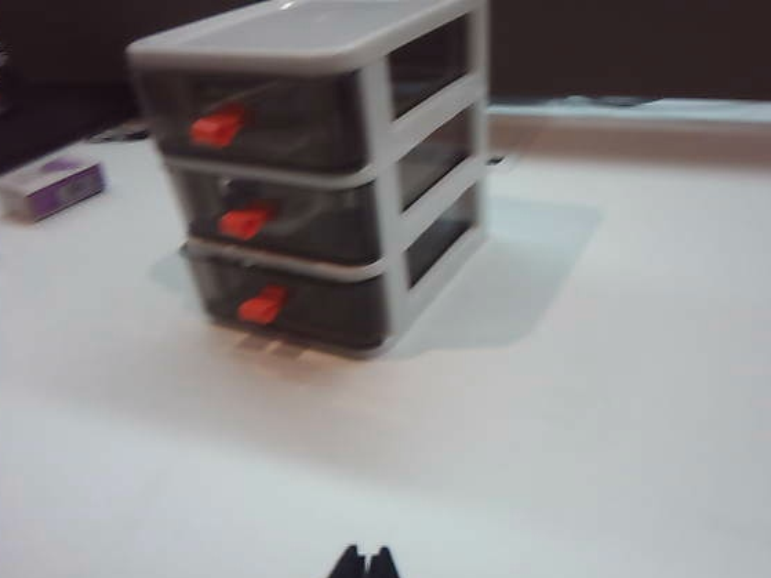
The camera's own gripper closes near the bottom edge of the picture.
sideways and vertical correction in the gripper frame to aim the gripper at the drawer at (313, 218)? It's 5.1 centimetres to the left and 3.2 centimetres down.
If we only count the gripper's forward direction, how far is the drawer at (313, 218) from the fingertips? Something like 22.4 centimetres.
